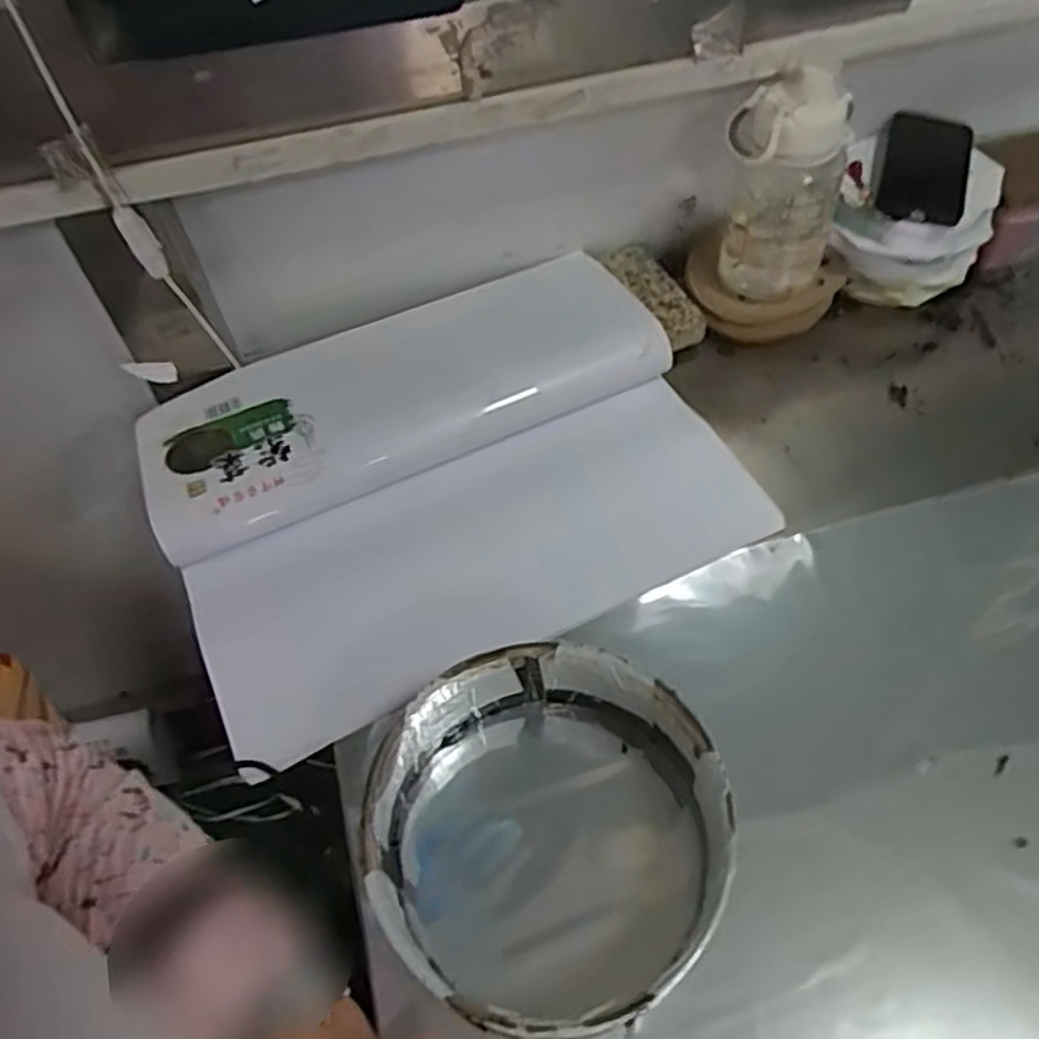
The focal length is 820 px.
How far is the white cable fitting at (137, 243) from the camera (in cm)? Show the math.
Edge pixels: (118, 207), (165, 278)
Real size: about 6.4 cm
Apparent size = sqrt((165 - 118)^2 + (278 - 207)^2) = 85 px
Distance = focal length * real size / apparent size = 820 * 6.4 / 85 = 61.7 cm
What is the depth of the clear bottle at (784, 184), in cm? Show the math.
Edge pixels: (796, 70), (776, 298)
Real size: about 19.7 cm
Apparent size = sqrt((796 - 776)^2 + (298 - 70)^2) = 229 px
Distance = focal length * real size / apparent size = 820 * 19.7 / 229 = 70.5 cm
